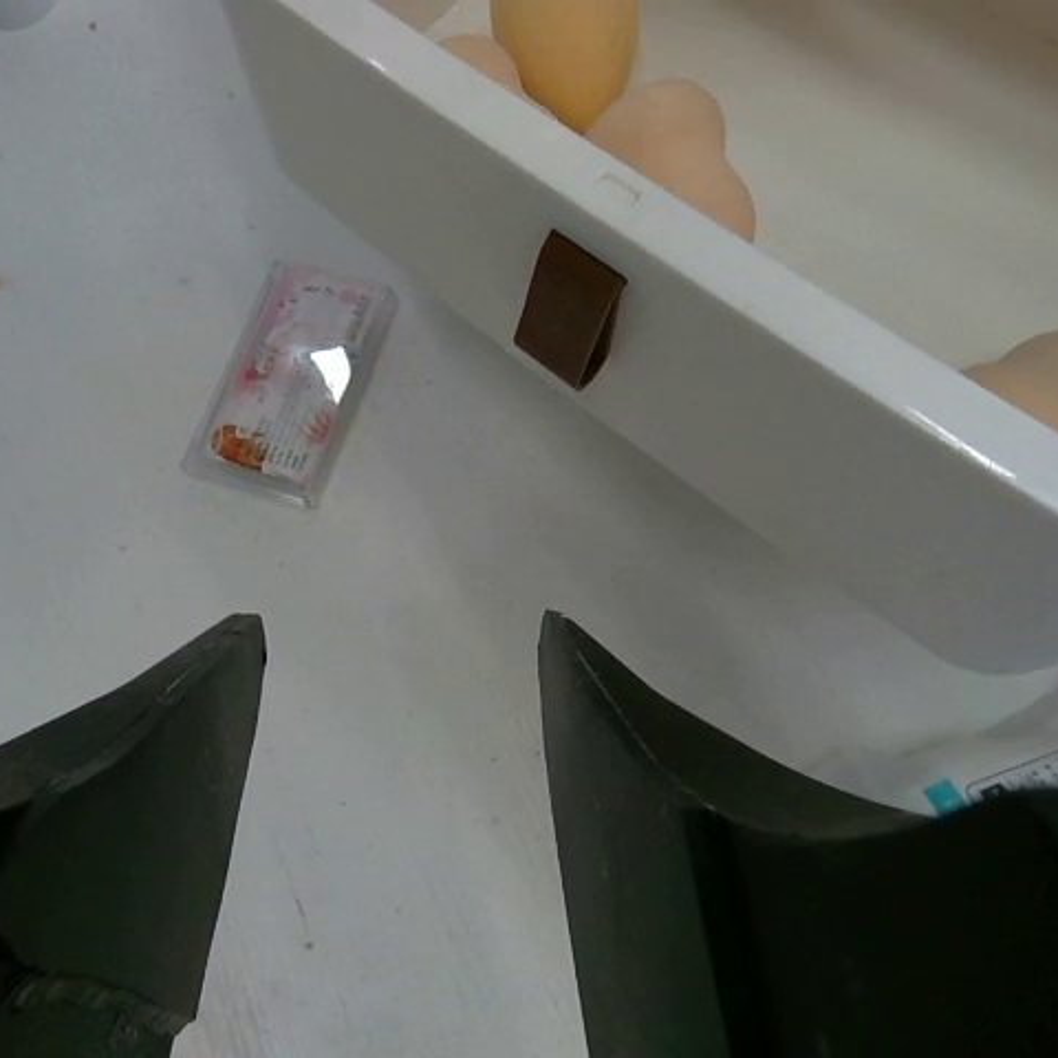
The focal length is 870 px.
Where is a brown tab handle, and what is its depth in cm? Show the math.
Location: (574, 296)
Endpoints: (528, 299), (613, 323)
Size in pixels = √((613 - 528)² + (323 - 299)²) = 88 px
Real size ≈ 2.0 cm
Depth = focal length · real size / size in pixels = 870 · 2.0 / 88 = 19.8 cm
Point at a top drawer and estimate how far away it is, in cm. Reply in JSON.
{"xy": [935, 159], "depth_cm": 24.0}
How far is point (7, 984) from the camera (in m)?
0.06
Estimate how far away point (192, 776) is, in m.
0.10
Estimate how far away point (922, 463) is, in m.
0.16
